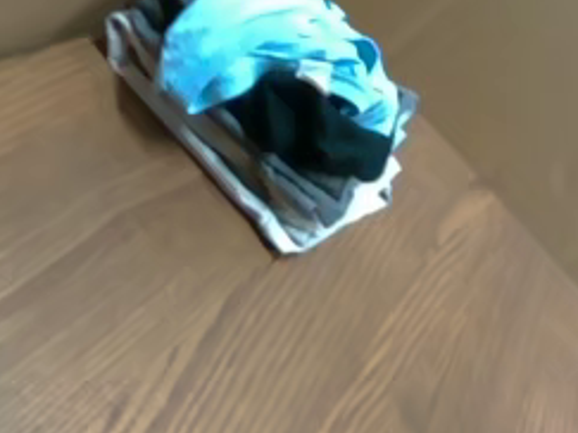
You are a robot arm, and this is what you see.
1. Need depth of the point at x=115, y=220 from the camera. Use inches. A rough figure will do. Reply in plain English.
The point at x=115, y=220 appears at a camera distance of 22 in.
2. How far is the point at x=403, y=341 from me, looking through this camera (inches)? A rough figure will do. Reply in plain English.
The point at x=403, y=341 is at a depth of 29 in.
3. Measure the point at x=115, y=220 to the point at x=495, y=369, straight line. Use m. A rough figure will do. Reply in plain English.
The segment joining the point at x=115, y=220 and the point at x=495, y=369 has a length of 0.46 m.
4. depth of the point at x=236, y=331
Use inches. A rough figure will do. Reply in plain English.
From the lens, the point at x=236, y=331 is about 23 in away.
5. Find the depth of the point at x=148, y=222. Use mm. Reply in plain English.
Relative to the camera, the point at x=148, y=222 sits at a depth of 591 mm.
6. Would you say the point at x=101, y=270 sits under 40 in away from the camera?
Yes.
